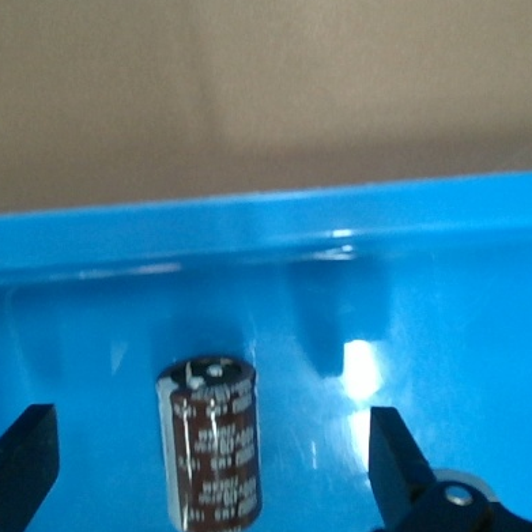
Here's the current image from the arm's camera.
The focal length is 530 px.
Operator: Should a centred tool travel away from or towards the left side of the frame to grab the tray at [501, 308]?
Robot: away from
Operator: To move the tray at [501, 308] toward the middle of the image, do I slide it right or left?
Robot: left
